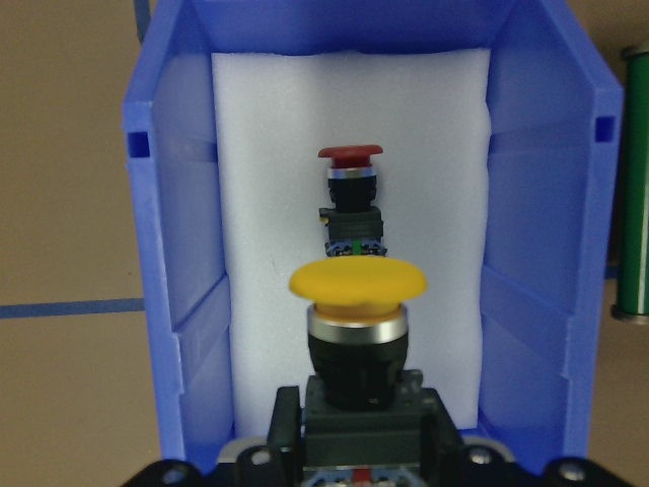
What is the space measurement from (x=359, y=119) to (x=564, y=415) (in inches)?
8.07

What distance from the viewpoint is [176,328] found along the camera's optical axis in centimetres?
22.6

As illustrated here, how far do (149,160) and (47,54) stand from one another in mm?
178

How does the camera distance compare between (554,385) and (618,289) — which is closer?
(554,385)

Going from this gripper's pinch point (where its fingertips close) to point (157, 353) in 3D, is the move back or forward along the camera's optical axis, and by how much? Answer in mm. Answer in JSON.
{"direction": "forward", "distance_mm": 61}

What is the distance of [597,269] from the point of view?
8.54 inches

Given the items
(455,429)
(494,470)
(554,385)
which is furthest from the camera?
(554,385)

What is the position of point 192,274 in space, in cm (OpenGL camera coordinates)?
(-7.3, -1.7, -25.0)

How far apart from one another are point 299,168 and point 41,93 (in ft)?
0.599

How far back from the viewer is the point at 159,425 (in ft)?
0.752

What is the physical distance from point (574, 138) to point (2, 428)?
434 millimetres

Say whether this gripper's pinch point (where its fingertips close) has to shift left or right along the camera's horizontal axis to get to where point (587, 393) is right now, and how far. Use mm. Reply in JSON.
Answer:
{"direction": "right", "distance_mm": 115}

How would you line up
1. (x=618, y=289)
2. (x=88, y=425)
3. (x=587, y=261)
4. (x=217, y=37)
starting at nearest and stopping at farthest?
1. (x=587, y=261)
2. (x=217, y=37)
3. (x=618, y=289)
4. (x=88, y=425)

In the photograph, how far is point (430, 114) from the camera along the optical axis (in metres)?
0.304

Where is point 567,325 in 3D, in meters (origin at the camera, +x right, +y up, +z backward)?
(0.114, -0.040, -0.224)

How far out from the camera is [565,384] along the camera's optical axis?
0.229m

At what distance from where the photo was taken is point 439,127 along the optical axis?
0.305 m

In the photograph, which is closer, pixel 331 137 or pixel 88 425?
pixel 331 137

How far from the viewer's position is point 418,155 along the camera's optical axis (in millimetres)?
309

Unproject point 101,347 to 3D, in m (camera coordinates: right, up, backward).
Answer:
(-0.169, -0.078, -0.350)

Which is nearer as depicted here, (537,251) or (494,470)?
(494,470)

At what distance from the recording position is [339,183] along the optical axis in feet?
0.933

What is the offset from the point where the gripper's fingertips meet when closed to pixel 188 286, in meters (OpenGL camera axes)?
(-0.085, 0.036, -0.084)

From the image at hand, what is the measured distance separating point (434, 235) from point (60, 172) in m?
0.261

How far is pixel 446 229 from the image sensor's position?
1.037ft

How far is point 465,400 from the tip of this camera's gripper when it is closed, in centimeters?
20.3

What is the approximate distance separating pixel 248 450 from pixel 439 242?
0.230 m
